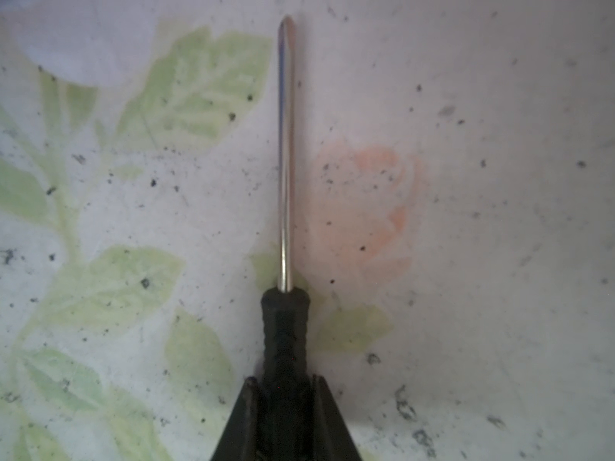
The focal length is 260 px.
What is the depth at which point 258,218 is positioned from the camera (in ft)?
0.279

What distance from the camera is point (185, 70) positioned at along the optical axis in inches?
3.06

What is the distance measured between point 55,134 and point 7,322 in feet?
0.238

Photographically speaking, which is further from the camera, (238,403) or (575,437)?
(575,437)

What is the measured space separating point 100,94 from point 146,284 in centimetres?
6.0

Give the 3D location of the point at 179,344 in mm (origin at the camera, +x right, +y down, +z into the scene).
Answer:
(-48, 40, 92)

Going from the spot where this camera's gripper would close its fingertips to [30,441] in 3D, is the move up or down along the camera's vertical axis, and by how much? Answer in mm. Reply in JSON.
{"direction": "down", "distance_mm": 32}

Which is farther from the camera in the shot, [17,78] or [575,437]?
[575,437]

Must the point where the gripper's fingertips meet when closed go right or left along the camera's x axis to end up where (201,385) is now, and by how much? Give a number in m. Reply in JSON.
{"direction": "left", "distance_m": 0.032}

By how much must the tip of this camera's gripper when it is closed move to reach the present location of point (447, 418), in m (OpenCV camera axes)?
(0.061, 0.011, 0.006)

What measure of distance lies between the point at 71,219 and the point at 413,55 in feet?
0.396

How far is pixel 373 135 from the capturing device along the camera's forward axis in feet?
0.269

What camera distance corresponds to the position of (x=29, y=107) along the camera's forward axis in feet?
0.256

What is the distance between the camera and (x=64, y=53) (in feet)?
0.249

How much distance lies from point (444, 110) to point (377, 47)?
2.6 centimetres

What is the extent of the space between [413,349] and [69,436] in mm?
145

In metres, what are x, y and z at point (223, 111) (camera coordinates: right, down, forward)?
(-0.026, -0.034, 0.080)

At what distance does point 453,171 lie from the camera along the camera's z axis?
84mm

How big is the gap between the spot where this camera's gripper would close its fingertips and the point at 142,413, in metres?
0.060

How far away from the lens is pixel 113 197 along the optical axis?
0.273 feet

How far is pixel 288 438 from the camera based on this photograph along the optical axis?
8.2 centimetres

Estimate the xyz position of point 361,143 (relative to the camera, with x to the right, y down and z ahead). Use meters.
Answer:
(0.016, -0.025, 0.082)

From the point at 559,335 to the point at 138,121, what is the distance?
0.504 feet

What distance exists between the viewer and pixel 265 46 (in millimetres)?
77
